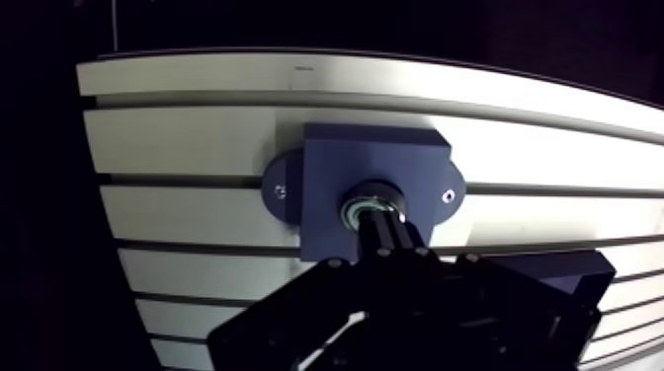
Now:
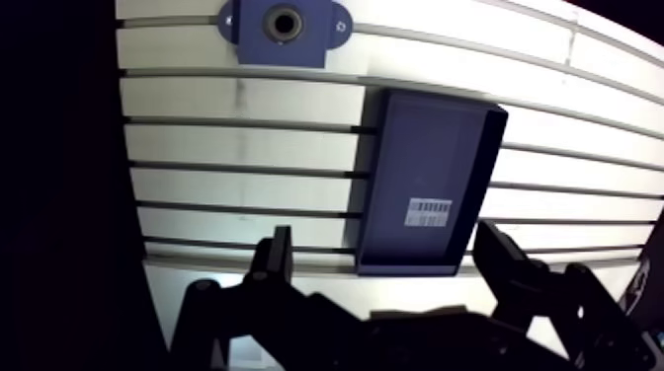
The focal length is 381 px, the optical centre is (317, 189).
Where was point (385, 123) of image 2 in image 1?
hidden
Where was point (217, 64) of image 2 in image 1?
[263, 241]
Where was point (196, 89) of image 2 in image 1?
[232, 268]
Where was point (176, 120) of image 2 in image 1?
[206, 297]
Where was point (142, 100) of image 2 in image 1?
[154, 273]
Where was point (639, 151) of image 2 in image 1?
out of view
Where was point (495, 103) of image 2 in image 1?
[602, 245]
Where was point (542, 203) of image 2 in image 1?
[618, 321]
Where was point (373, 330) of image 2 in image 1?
on the gripper
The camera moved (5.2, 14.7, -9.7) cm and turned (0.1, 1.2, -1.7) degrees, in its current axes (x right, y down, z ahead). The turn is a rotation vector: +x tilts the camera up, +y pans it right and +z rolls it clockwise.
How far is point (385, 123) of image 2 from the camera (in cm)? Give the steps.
Same point in image 1: hidden, so can't triangulate
Depth by eye: about 33.5 cm
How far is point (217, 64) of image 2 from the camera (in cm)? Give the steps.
Same point in image 1: (263, 241)
Lens distortion: too large to triangulate
Depth by eye: about 32.8 cm
